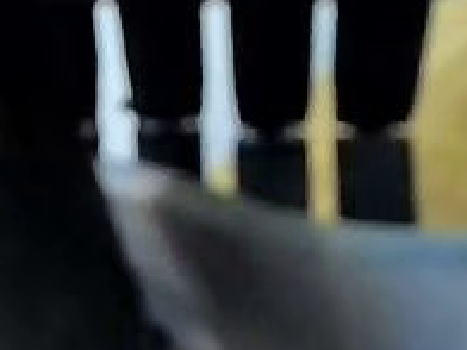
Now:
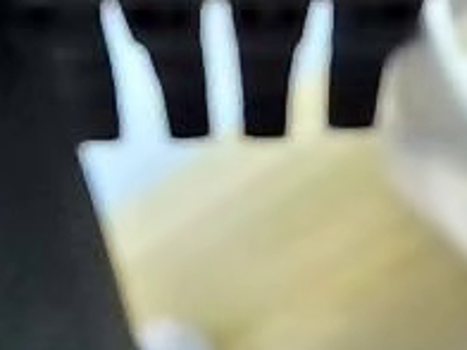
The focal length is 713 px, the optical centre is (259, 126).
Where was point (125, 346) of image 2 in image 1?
on the gripper
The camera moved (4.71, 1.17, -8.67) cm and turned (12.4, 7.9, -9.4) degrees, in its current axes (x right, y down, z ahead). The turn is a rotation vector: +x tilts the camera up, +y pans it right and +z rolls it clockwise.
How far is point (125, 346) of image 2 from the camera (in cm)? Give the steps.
Match in image 1: it moves with the camera, so can't triangulate
Estimated depth ≈ 8.1 cm
